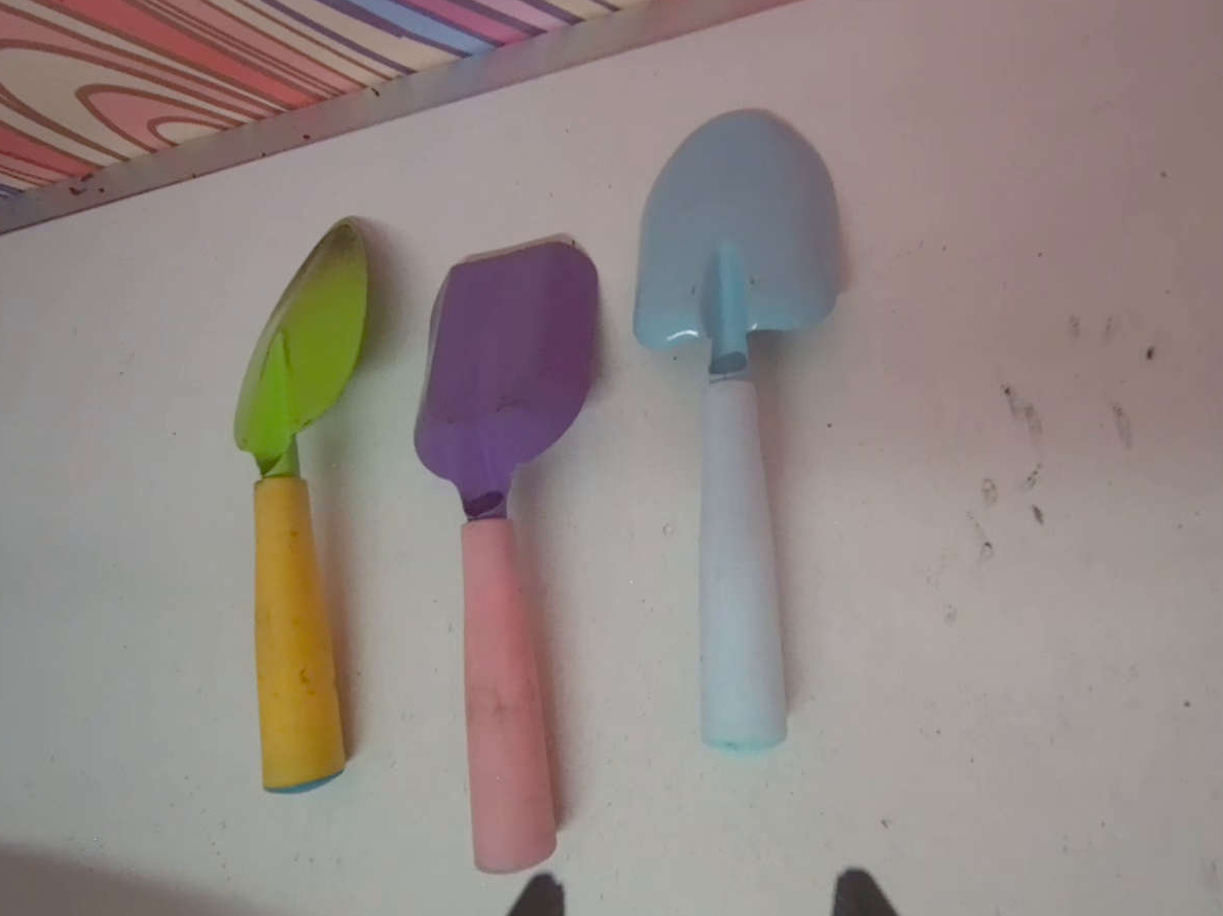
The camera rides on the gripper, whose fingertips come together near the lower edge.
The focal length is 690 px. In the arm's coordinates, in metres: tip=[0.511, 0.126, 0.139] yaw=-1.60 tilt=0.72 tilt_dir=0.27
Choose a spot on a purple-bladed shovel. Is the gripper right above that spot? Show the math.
Purple-bladed shovel: at (517, 299)
Spot straight below the gripper: (796, 788)
Gap right in the picture ≈ -0.093 m
Gap up in the picture ≈ 0.153 m
Picture right, in the arm's axes = (cos(yaw), sin(yaw)) = (cos(-1.60), sin(-1.60)) = (-0.029, -1.000)
Picture up, in the arm's axes = (-sin(yaw), cos(yaw)) = (1.000, -0.029)
Move = gap right * picture right + gap up * picture up = -0.093 * (-0.029, -1.000) + 0.153 * (1.000, -0.029) = (0.156, 0.089) m
New position = tip + move = (0.511, 0.126) + (0.156, 0.089) = (0.667, 0.215) m
Length of the move = sqrt(0.156^2 + 0.089^2) = 0.180 m
Lined up (within 0.02 m)? 0.180 >= 0.02, so no
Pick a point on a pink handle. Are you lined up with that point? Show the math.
Pink handle: at (504, 689)
Spot straight below the gripper: (796, 788)
Gap right in the picture ≈ -0.086 m
Gap up in the picture ≈ 0.028 m
Picture right, in the arm's axes = (cos(yaw), sin(yaw)) = (cos(-1.60), sin(-1.60)) = (-0.029, -1.000)
Picture up, in the arm's axes = (-sin(yaw), cos(yaw)) = (1.000, -0.029)
Move = gap right * picture right + gap up * picture up = -0.086 * (-0.029, -1.000) + 0.028 * (1.000, -0.029) = (0.030, 0.085) m
New position = tip + move = (0.511, 0.126) + (0.030, 0.085) = (0.541, 0.211) m
Length of the move = sqrt(0.030^2 + 0.085^2) = 0.090 m
Lined up (within 0.02 m)? 0.090 >= 0.02, so no
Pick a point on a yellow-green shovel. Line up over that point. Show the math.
Yellow-green shovel: at (312, 337)
Spot straight below the gripper: (796, 788)
Gap right in the picture ≈ -0.173 m
Gap up in the picture ≈ 0.146 m
Picture right, in the arm's axes = (cos(yaw), sin(yaw)) = (cos(-1.60), sin(-1.60)) = (-0.029, -1.000)
Picture up, in the arm's axes = (-sin(yaw), cos(yaw)) = (1.000, -0.029)
Move = gap right * picture right + gap up * picture up = -0.173 * (-0.029, -1.000) + 0.146 * (1.000, -0.029) = (0.151, 0.169) m
New position = tip + move = (0.511, 0.126) + (0.151, 0.169) = (0.662, 0.295) m
Length of the move = sqrt(0.151^2 + 0.169^2) = 0.227 m
Lined up already (within 0.02 m)? 0.227 >= 0.02, so no
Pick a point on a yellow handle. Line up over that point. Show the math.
Yellow handle: at (291, 620)
Spot straight below the gripper: (796, 788)
Gap right in the picture ≈ -0.168 m
Gap up in the picture ≈ 0.048 m
Picture right, in the arm's axes = (cos(yaw), sin(yaw)) = (cos(-1.60), sin(-1.60)) = (-0.029, -1.000)
Picture up, in the arm's axes = (-sin(yaw), cos(yaw)) = (1.000, -0.029)
Move = gap right * picture right + gap up * picture up = -0.168 * (-0.029, -1.000) + 0.048 * (1.000, -0.029) = (0.053, 0.167) m
New position = tip + move = (0.511, 0.126) + (0.053, 0.167) = (0.564, 0.293) m
Length of the move = sqrt(0.053^2 + 0.167^2) = 0.175 m
Lined up already (within 0.02 m)? 0.175 >= 0.02, so no
